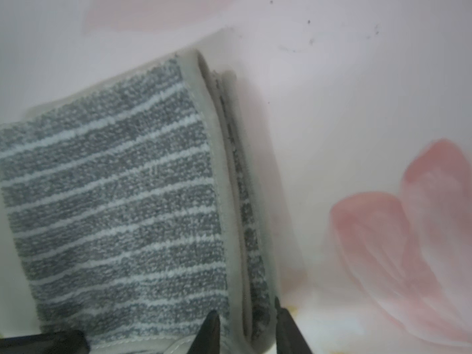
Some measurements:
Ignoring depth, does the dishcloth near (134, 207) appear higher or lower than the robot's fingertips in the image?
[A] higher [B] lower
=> [A] higher
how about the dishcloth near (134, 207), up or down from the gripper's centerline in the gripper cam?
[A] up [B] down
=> [A] up
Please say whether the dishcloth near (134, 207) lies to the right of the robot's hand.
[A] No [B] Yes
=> [A] No
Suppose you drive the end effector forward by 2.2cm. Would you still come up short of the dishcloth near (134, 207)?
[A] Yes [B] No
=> [A] Yes
